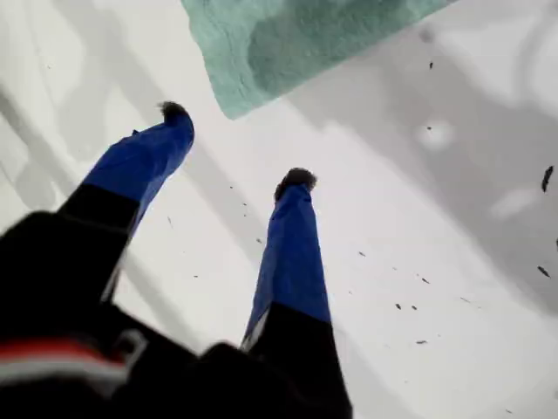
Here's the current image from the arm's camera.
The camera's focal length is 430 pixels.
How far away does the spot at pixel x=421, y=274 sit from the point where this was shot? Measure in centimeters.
22.4 cm

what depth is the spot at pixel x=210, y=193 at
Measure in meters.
0.284 m

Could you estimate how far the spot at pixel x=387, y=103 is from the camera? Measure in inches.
7.5 in

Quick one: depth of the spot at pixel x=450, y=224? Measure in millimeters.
202 mm

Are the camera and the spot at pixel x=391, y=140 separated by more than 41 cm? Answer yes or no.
no

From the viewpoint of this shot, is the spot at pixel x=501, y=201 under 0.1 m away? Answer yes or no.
no

